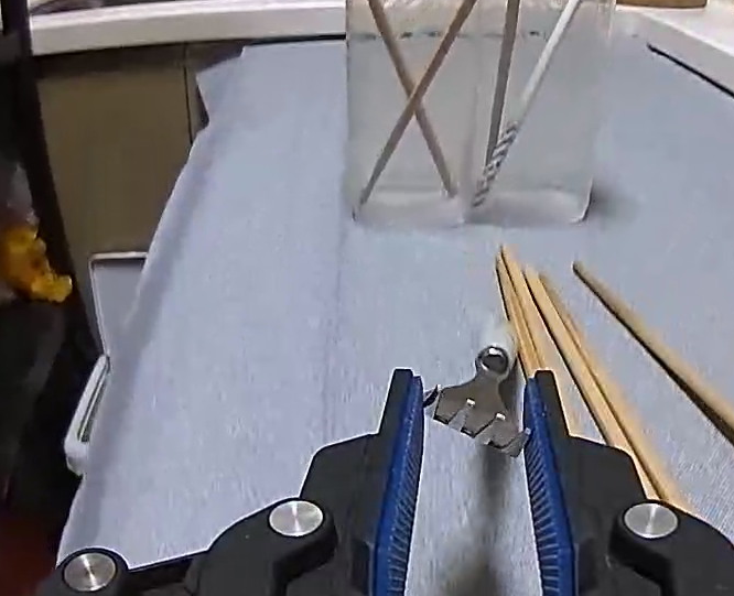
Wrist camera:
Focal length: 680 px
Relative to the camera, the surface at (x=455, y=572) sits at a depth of 7.8 in.
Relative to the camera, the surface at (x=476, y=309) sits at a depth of 12.5 in.
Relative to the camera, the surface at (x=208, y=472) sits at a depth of 9.3 in.
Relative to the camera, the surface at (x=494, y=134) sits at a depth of 14.5 in.
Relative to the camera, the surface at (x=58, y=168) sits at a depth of 34.4 in.
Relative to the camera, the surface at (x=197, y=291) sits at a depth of 13.3 in.
